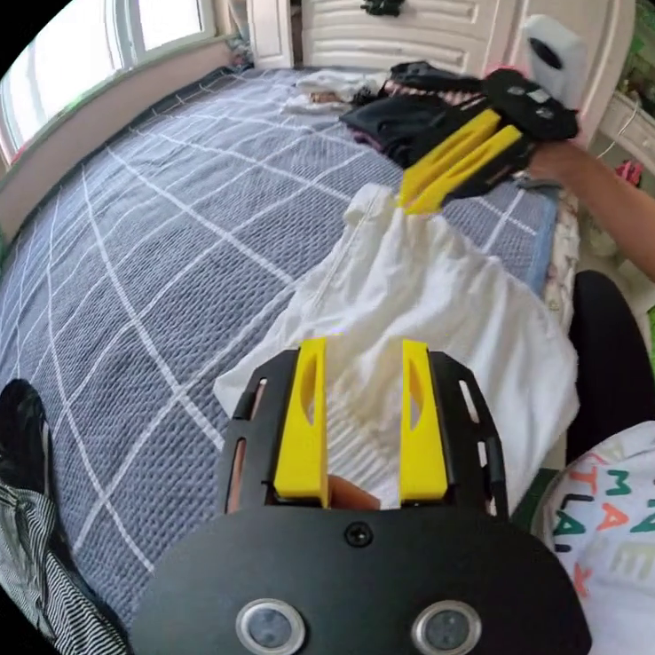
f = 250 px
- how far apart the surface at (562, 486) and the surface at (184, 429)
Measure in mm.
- 508 millimeters.
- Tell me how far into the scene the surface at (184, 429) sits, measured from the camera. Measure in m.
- 0.218 meters.
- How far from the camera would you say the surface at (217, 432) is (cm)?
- 21.6 centimeters.
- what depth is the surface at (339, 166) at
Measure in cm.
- 42.5 centimeters.
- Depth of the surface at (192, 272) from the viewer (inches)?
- 12.6 inches.
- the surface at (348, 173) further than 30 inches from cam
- No.
